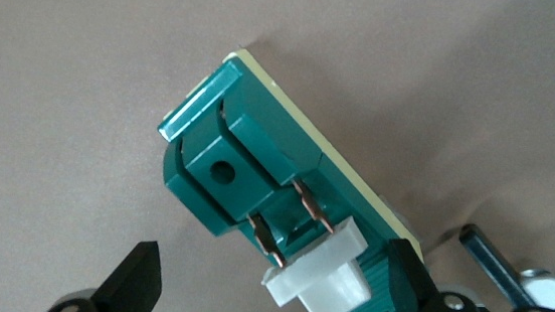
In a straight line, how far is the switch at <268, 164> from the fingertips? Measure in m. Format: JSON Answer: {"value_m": 0.055}
